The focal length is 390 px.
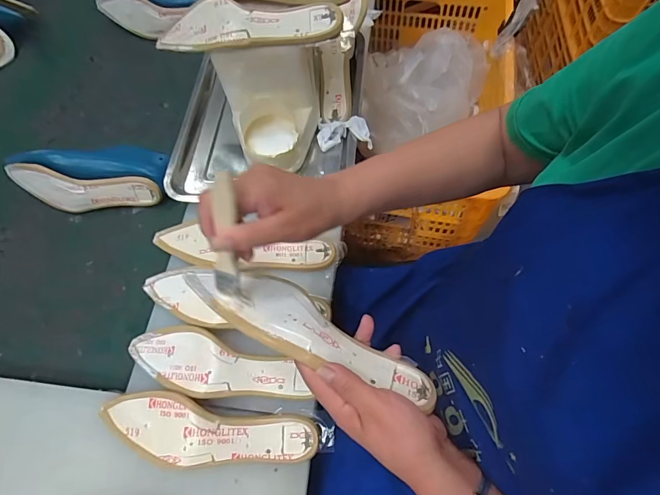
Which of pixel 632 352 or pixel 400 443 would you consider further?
pixel 400 443

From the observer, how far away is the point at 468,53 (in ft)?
3.315

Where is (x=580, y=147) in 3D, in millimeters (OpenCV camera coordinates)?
(183, -73, 277)

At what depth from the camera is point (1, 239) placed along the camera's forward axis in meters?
0.682

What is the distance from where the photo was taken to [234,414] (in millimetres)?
487

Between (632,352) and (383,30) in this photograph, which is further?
(383,30)

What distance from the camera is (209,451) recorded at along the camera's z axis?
44.9cm

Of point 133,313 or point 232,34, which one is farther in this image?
point 133,313

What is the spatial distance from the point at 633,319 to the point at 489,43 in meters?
1.068

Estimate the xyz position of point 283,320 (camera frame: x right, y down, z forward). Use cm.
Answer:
(-4.1, 6.5, 34.8)

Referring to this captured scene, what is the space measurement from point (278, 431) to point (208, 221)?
288 millimetres

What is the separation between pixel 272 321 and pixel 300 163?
1.145ft

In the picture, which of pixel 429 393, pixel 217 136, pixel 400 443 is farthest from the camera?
pixel 217 136

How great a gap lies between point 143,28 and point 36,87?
249 millimetres

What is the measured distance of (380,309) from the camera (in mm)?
564

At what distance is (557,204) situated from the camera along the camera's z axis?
25.7 cm

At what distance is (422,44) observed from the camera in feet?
3.512

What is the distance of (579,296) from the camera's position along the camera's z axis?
0.748 ft

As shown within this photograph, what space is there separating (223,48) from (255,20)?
0.055 metres

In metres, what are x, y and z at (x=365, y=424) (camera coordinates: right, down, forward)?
(0.029, 0.140, 0.304)

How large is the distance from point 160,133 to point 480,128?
62.1 centimetres

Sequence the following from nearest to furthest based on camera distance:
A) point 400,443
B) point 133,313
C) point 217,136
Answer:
point 400,443
point 133,313
point 217,136

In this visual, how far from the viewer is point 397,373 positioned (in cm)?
35.3
